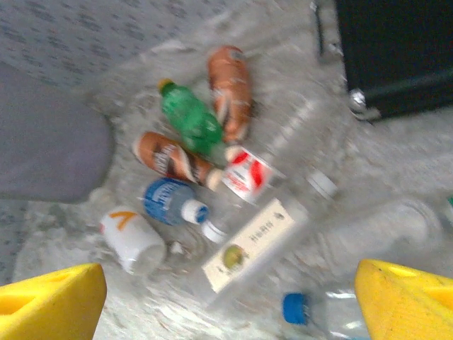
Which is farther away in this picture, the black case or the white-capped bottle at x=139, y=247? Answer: white-capped bottle
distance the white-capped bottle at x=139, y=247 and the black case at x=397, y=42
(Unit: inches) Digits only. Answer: 15.3
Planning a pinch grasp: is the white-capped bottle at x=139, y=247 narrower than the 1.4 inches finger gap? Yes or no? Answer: No.
